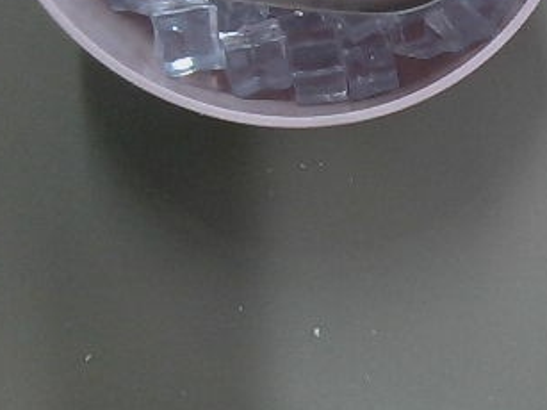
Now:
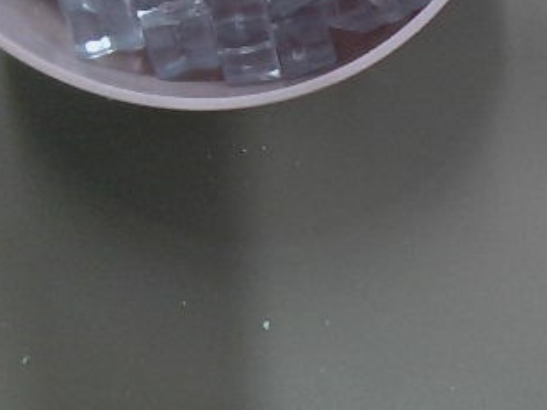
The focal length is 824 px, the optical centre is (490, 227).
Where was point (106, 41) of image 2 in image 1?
[189, 61]
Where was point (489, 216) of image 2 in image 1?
[530, 236]
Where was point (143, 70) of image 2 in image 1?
[221, 87]
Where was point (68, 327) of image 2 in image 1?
[128, 327]
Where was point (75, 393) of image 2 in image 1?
[132, 391]
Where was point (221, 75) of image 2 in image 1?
[292, 95]
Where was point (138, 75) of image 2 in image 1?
[216, 92]
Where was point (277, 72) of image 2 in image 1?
[344, 93]
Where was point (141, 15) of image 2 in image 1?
[223, 37]
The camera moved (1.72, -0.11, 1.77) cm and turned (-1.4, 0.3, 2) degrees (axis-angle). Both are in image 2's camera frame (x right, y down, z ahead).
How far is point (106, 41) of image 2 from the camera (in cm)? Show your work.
Same point in image 1: (189, 61)
Lens distortion: small
Without the rotation = (189, 61) rotated by (1.4, -0.3, -2) degrees = (177, 50)
Shift in x = 177 - 106 = 71 px
Pixels from centre = 177 - 490 = -313 px
Depth = (focal length * move right - pixels from centre * move ahead) / shift = (824 * 1.72 - (-313) * 1.77) / 71 = (1417.28 - (-554.01)) / 71 = 1971.29 / 71 = 27.8 cm
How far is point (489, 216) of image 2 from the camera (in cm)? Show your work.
Same point in image 1: (530, 236)
Lens distortion: small
Without the rotation = (530, 236) rotated by (1.4, -0.3, -2) degrees = (526, 215)
Shift in x = 526 - 489 = 37 px
Pixels from centre = 526 - 490 = 36 px
Depth = (focal length * move right - pixels from centre * move ahead) / shift = (824 * 1.72 - 36 * 1.77) / 37 = (1417.28 - 63.72) / 37 = 1353.56 / 37 = 36.6 cm
